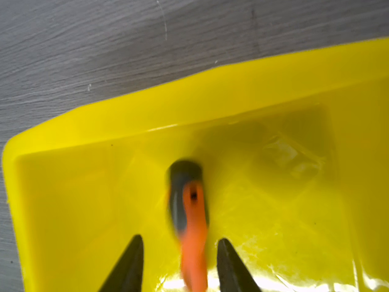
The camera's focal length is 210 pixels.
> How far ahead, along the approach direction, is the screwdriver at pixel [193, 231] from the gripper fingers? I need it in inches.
1.0 in.
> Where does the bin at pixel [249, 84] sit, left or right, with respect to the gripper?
Right.
